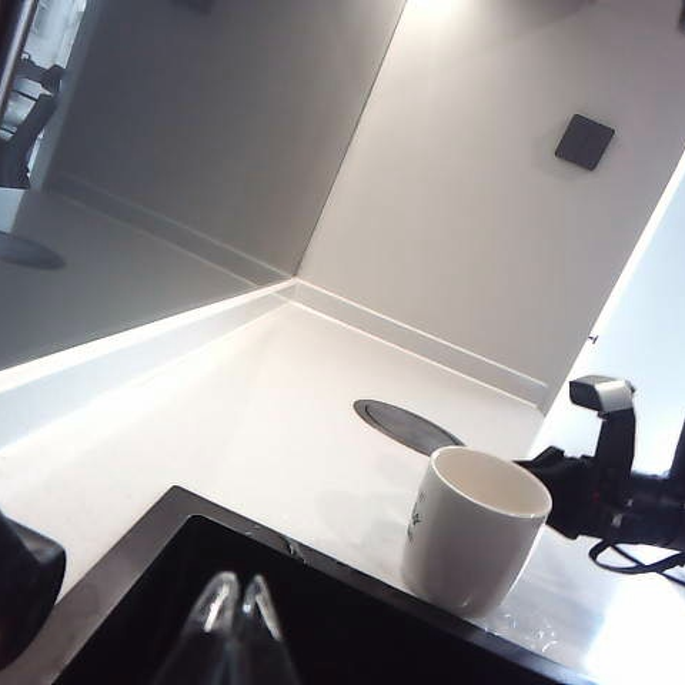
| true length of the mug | 5 inches |
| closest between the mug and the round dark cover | the mug |
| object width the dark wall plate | 3 inches |
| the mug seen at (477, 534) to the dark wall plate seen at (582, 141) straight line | 40 inches |
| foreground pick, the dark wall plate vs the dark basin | the dark basin |
